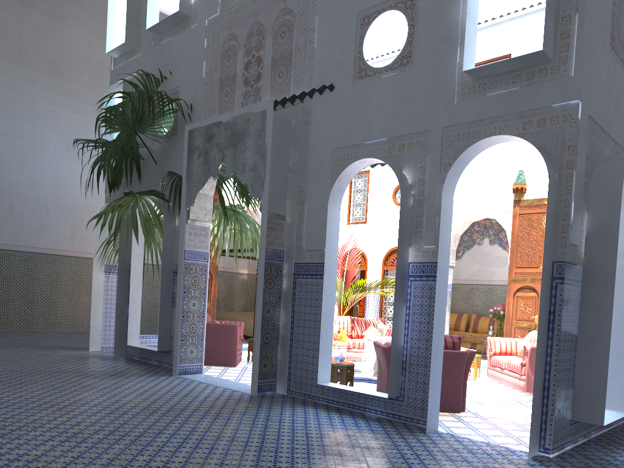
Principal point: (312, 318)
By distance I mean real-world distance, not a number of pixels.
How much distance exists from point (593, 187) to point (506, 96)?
2.49ft

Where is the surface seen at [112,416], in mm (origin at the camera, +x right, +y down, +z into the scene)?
(-1257, 618, 3363)

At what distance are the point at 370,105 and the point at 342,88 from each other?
1.12ft

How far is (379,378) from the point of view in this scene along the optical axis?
4.92m

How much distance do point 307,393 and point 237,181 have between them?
8.38 ft

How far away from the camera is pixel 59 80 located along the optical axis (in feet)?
29.3

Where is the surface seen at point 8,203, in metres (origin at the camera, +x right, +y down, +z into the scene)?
(-4.84, -1.83, 8.50)

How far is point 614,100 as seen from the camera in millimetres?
3423

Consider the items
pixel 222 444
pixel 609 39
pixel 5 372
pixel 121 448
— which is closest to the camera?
pixel 121 448

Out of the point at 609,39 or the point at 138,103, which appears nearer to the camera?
the point at 609,39

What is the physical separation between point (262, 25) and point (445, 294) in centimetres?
309

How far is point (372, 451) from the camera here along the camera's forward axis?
2.91m

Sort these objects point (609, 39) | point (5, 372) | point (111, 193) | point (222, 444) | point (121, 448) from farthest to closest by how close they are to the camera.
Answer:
1. point (111, 193)
2. point (5, 372)
3. point (609, 39)
4. point (222, 444)
5. point (121, 448)

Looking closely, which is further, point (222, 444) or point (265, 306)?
point (265, 306)

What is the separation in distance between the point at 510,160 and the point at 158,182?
16.9 ft

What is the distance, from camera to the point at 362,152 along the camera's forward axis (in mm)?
3982

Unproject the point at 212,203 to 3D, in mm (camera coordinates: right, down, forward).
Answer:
(-971, -1123, 5235)

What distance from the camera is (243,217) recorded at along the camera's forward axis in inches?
225

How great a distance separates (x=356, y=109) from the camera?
4.01 metres

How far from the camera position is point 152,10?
19.4ft

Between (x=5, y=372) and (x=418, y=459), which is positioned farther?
(x=5, y=372)

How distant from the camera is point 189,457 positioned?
2610 mm

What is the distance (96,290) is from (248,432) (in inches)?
173
